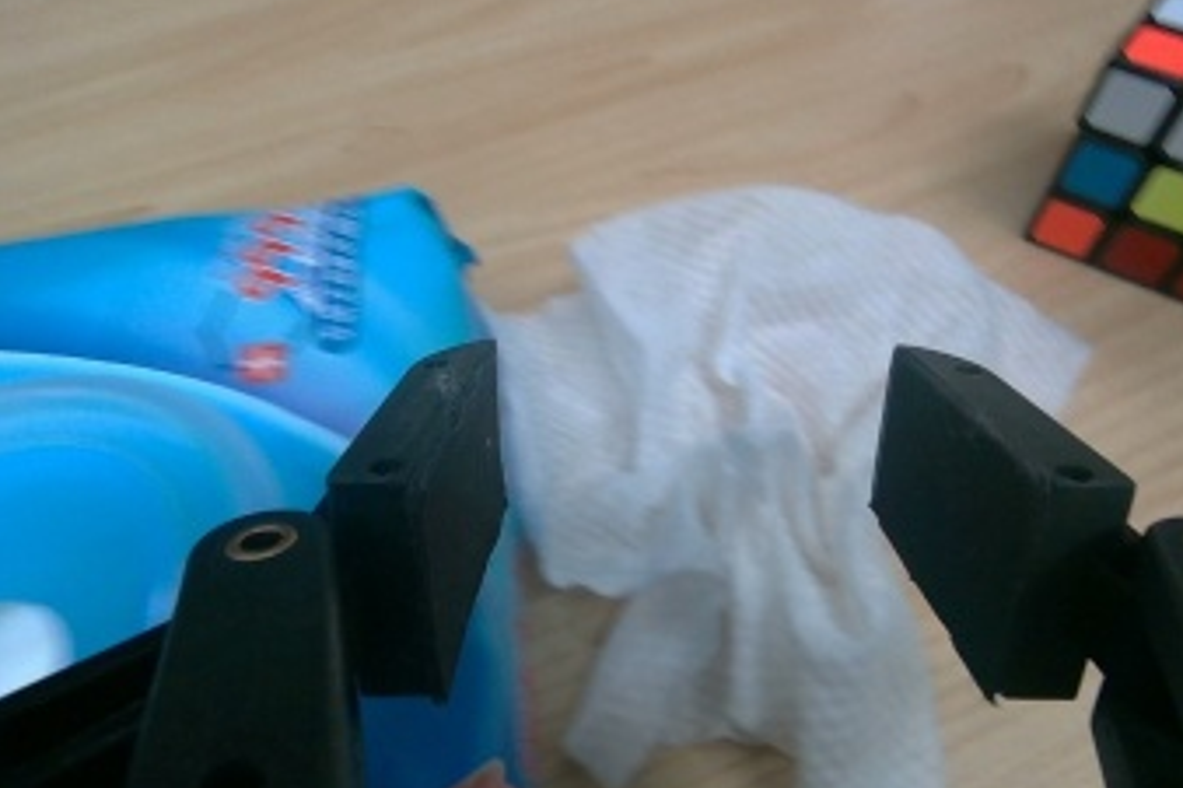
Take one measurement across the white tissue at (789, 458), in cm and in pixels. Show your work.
Physical size: about 13.7 cm
Endpoints: (789, 190), (789, 751)
Size in the image = 751 - 190 = 561 px
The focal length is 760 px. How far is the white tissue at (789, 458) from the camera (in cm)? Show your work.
Depth = focal length * physical size / size in the image = 760 * 13.7 / 561 = 18.6 cm
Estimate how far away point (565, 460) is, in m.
0.183
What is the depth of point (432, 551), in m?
0.071
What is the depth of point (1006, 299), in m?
0.205
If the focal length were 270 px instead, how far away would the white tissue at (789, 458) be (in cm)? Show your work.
Depth = focal length * physical size / size in the image = 270 * 13.7 / 561 = 6.6 cm
